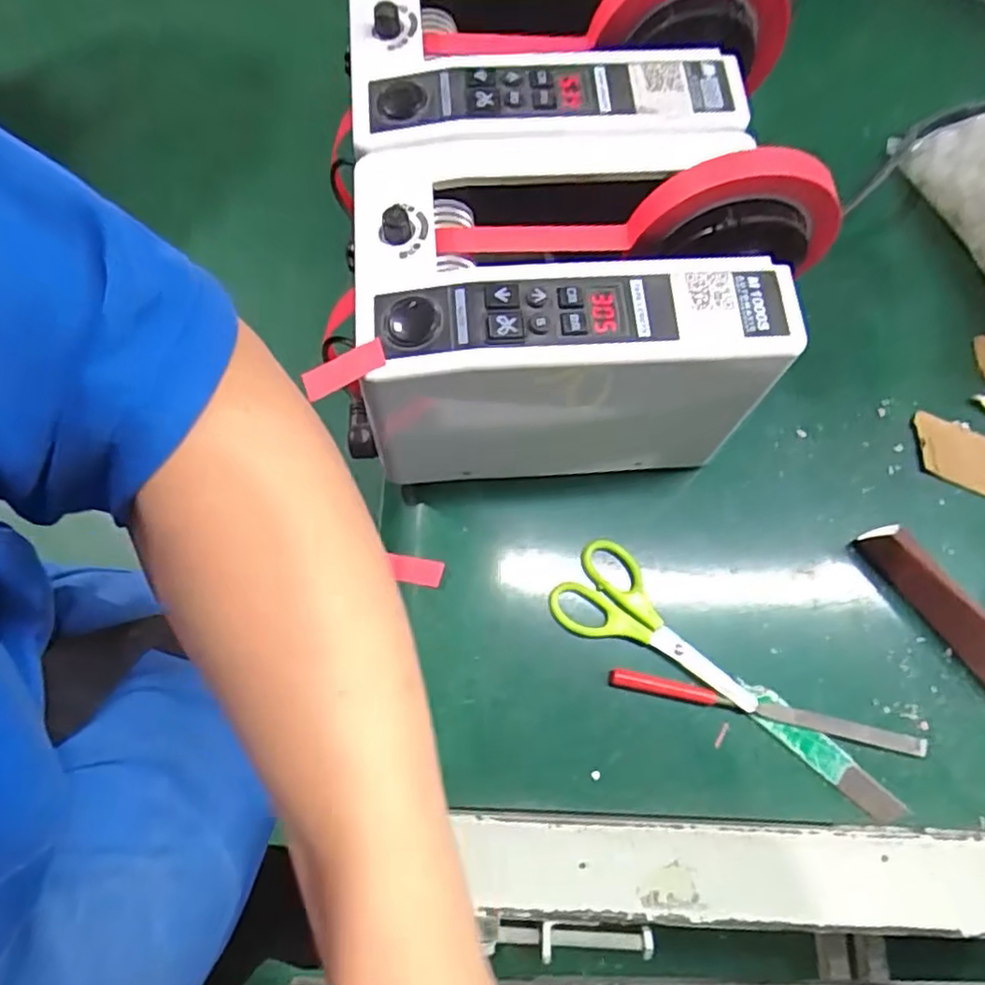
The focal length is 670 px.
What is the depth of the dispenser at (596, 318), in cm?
38.4
